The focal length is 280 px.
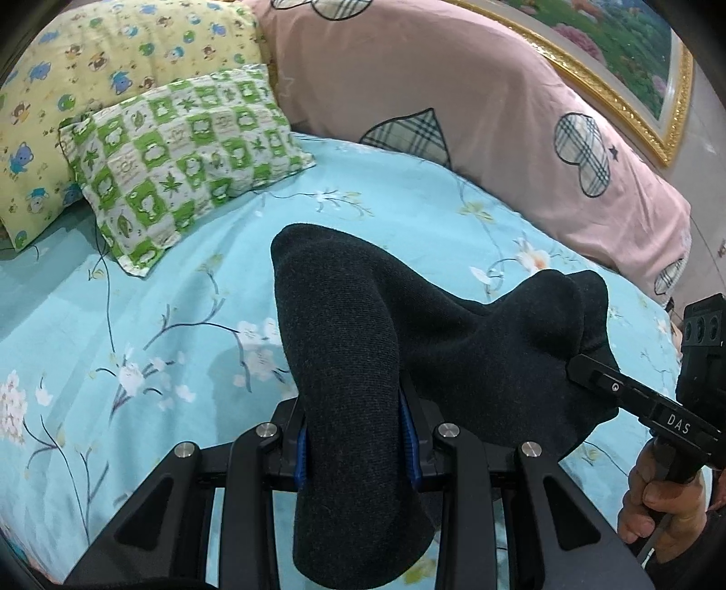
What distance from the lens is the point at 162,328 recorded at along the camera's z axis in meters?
0.18

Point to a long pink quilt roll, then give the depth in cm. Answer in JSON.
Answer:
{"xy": [453, 113], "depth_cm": 38.2}

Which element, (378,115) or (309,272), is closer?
(309,272)

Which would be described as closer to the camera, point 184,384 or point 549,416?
point 549,416

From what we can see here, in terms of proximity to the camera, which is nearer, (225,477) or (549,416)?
(225,477)

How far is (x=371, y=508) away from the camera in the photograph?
70 mm

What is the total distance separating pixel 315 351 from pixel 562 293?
0.512 feet

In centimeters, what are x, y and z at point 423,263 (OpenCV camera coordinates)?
(8.0, -5.1, 32.7)

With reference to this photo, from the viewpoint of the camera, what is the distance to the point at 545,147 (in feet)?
1.24

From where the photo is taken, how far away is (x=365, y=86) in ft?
1.24

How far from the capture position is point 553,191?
430mm

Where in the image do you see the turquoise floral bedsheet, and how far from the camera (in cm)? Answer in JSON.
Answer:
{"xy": [182, 317], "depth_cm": 19.7}

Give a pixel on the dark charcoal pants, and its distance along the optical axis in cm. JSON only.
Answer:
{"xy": [408, 345], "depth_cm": 13.5}

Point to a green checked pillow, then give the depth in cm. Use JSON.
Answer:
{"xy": [182, 158], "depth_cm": 24.1}

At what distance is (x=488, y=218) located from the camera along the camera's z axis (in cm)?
43.5

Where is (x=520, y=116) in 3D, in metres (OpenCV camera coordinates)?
(0.293, -0.338, 0.348)

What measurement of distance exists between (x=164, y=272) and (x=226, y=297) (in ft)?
0.24

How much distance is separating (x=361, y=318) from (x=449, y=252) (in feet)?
0.97

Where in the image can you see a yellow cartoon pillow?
(68,90)

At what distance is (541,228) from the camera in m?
0.49

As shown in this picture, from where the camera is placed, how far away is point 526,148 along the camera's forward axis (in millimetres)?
387

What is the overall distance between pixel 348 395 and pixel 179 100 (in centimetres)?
38.5
